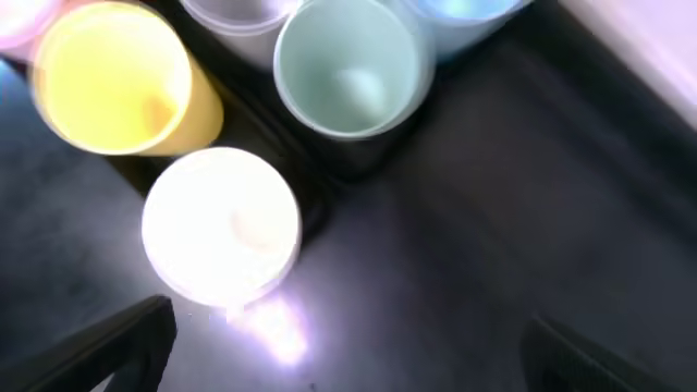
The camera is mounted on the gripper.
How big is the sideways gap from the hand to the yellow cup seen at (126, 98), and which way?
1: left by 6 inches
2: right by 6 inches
1
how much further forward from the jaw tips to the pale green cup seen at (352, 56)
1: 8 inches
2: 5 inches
1
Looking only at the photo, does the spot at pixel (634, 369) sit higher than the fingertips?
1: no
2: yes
1
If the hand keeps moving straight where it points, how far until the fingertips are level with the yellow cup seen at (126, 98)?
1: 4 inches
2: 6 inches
2
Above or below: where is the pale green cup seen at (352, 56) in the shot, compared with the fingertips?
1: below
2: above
2
